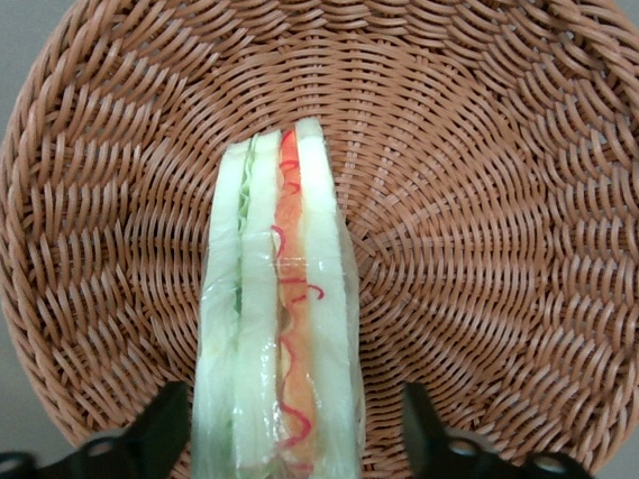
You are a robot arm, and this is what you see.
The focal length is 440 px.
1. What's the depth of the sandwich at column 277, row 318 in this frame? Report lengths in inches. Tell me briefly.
The sandwich at column 277, row 318 sits 5.5 in from the camera.
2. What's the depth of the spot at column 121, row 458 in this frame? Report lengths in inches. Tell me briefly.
The spot at column 121, row 458 sits 4.2 in from the camera.
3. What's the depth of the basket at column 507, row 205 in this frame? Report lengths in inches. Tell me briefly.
The basket at column 507, row 205 sits 8.4 in from the camera.
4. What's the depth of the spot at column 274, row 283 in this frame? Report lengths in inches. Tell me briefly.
The spot at column 274, row 283 sits 5.8 in from the camera.
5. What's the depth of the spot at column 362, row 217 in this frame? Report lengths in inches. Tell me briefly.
The spot at column 362, row 217 sits 8.6 in from the camera.
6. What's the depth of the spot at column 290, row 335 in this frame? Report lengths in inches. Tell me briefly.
The spot at column 290, row 335 sits 5.4 in from the camera.
